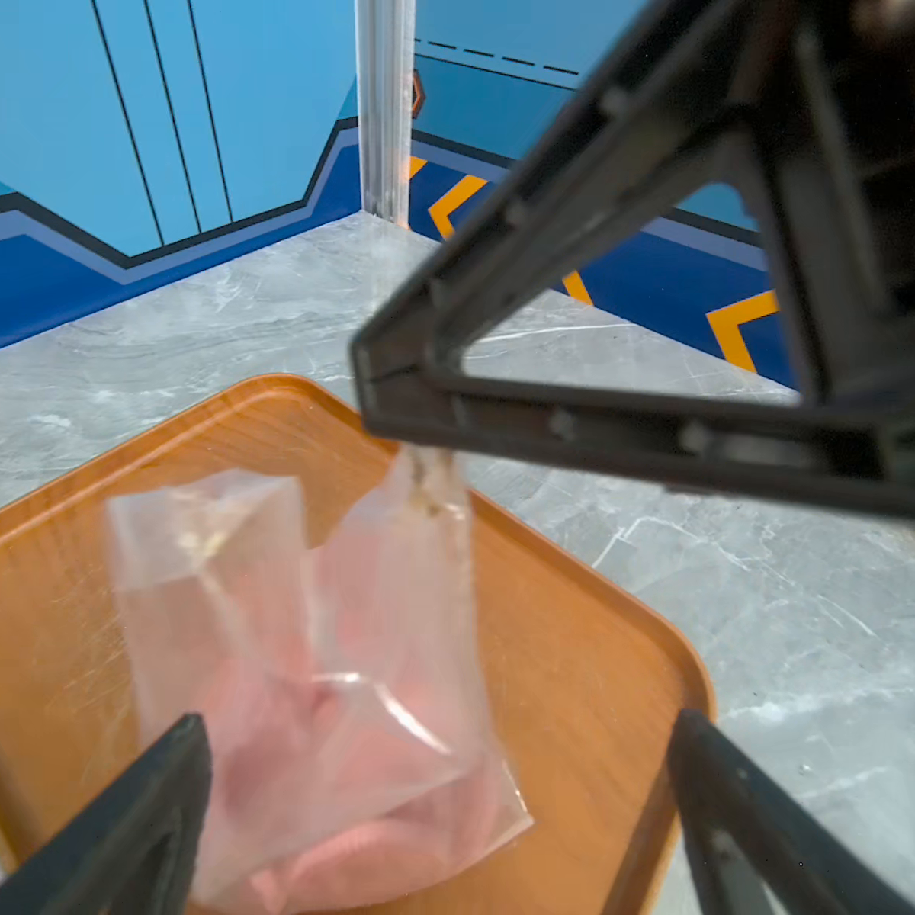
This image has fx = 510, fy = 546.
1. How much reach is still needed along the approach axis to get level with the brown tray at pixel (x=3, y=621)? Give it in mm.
106 mm
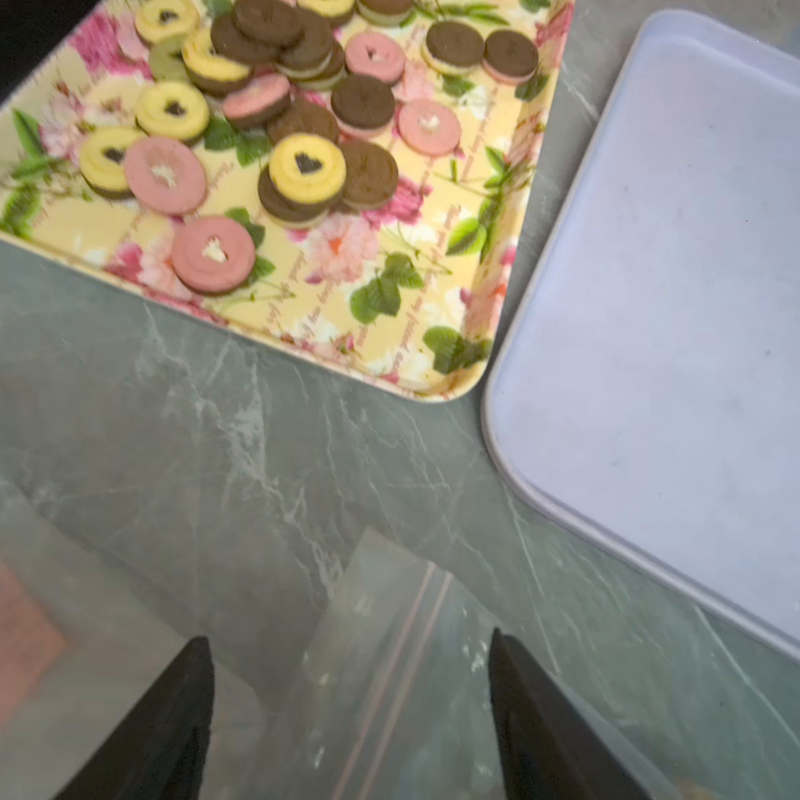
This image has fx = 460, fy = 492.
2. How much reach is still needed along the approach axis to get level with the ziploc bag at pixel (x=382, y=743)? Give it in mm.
15 mm
